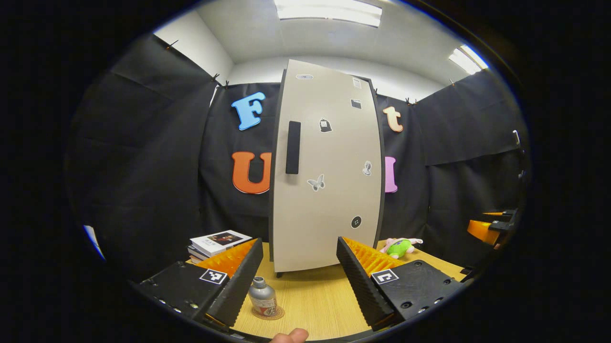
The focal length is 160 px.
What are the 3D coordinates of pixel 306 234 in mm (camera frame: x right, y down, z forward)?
(8, 189, 381)

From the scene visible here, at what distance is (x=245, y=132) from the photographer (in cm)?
93.6

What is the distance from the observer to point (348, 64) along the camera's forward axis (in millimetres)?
1382

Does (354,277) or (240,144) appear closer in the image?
(354,277)

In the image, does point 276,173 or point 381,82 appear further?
point 381,82

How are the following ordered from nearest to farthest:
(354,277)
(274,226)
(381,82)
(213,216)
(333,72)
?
(354,277) < (274,226) < (333,72) < (213,216) < (381,82)

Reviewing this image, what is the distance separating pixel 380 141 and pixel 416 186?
29.10 inches

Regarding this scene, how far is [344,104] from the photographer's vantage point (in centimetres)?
45.3

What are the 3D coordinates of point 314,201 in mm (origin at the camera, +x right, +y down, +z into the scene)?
(29, 86, 396)

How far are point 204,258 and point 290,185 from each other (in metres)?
0.486

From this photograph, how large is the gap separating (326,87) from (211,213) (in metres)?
1.019

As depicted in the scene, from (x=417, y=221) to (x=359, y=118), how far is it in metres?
1.006

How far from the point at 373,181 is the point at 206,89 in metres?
1.300

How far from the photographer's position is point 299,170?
39.0cm

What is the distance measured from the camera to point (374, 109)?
49.5 centimetres

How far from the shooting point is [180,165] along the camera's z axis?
69.3 centimetres

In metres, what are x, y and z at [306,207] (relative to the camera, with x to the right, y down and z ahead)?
(0.009, 0.103, 0.388)

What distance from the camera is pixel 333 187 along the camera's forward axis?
41.6cm

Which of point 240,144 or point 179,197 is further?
point 240,144

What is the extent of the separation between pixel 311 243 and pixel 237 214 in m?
0.633

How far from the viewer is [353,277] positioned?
0.293 feet

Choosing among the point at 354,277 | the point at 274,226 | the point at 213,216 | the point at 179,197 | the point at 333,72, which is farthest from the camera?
the point at 213,216

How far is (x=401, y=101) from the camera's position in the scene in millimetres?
996
